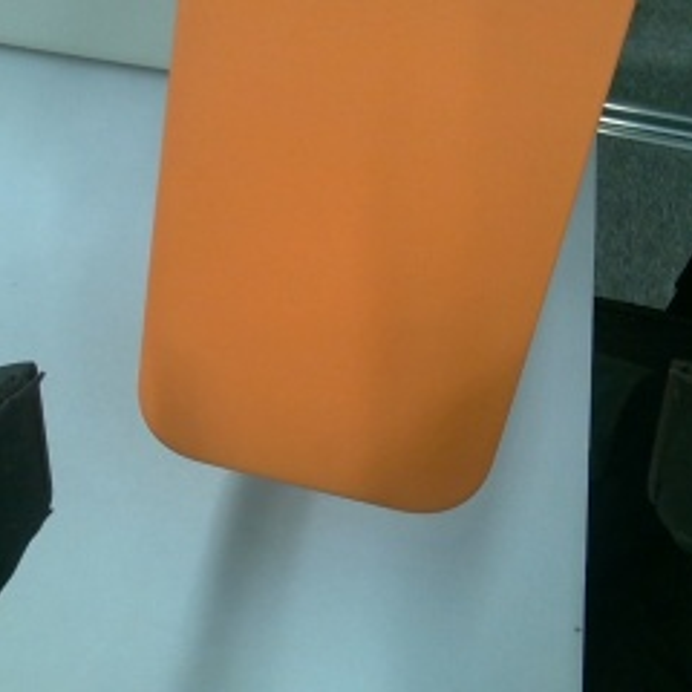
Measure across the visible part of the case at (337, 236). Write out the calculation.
Actual size ≈ 7.3 cm
Opposite edges: (157, 217), (556, 260)
Size in pixels = √((556 − 157)² + (260 − 217)²) = 401 px
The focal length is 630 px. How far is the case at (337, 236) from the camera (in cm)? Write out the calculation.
Distance = focal length × actual size / size in pixels = 630 × 7.3 / 401 = 11.5 cm
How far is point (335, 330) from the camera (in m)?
0.12
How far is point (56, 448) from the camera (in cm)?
19.1
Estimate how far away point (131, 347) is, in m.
0.21
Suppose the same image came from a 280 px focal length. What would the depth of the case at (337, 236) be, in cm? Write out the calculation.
Distance = focal length × actual size / size in pixels = 280 × 7.3 / 401 = 5.1 cm
